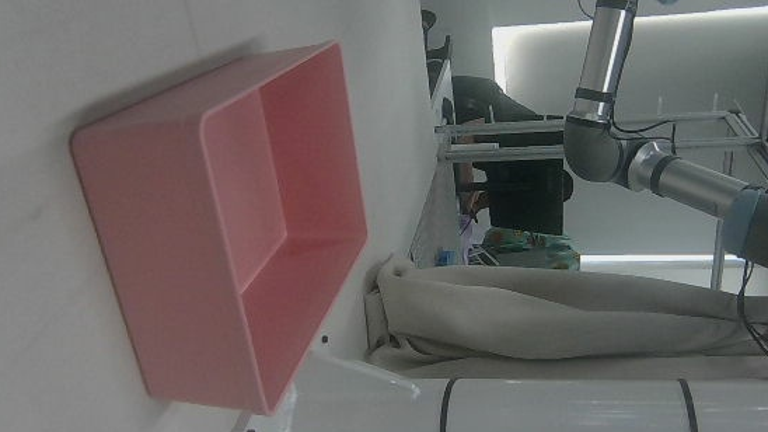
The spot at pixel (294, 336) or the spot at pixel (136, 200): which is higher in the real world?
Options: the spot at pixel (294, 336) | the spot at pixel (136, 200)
the spot at pixel (294, 336)
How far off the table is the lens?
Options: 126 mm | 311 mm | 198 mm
311 mm
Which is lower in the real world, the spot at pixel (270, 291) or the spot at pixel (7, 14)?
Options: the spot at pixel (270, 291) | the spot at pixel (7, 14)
the spot at pixel (7, 14)
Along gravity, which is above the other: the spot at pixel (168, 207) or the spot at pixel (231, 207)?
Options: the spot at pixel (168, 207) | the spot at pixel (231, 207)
the spot at pixel (168, 207)
